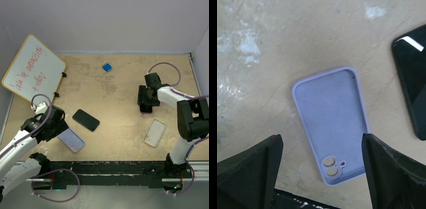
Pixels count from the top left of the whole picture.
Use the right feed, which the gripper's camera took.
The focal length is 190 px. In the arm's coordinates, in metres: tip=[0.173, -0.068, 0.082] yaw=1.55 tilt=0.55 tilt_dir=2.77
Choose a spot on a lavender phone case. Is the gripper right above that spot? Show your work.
Lavender phone case: pixel (333, 121)
Where the gripper would land: (311, 107)
Gap right in the picture ≈ 0.025 m
Gap up in the picture ≈ -0.020 m
Picture right, in the arm's axes = (cos(yaw), sin(yaw)) = (cos(1.55), sin(1.55)) = (0.021, 1.000)
Picture up, in the arm's axes = (-sin(yaw), cos(yaw)) = (-1.000, 0.021)
Move = gap right × picture right + gap up × picture up = 0.025 × (0.021, 1.000) + (-0.020) × (-1.000, 0.021) = (0.021, 0.025) m
Target = tip + move = (0.173, -0.068) + (0.021, 0.025) = (0.194, -0.043) m
Distance to move = √(0.021² + 0.025²) = 0.033 m
Lined up (within 0.02 m)? 0.033 ≥ 0.02, so no
